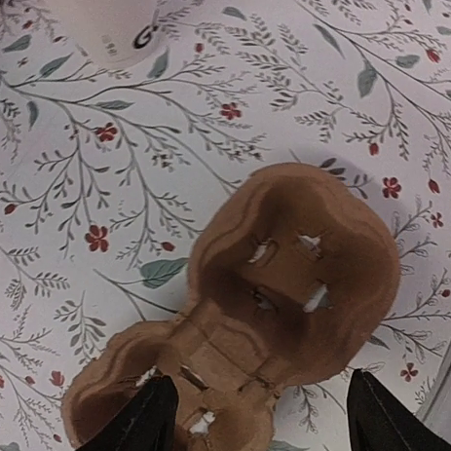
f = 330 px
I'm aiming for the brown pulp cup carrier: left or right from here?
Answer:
right
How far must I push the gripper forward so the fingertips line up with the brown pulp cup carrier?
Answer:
112mm
